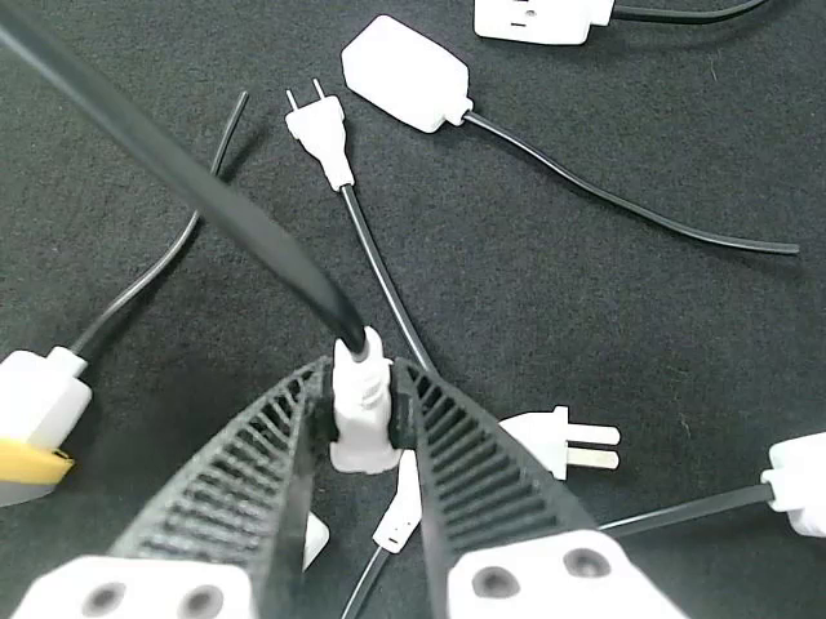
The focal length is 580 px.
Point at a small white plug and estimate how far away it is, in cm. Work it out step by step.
Location: (316, 123)
Endpoints: (302, 145), (344, 127)
Size in pixels = √((344 - 302)² + (145 - 127)²) = 46 px
Actual size ≈ 2.0 cm
Depth = focal length · actual size / size in pixels = 580 · 2.0 / 46 = 25.2 cm
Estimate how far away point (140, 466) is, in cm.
21.1
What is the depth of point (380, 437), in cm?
12.7
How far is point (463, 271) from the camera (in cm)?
22.6
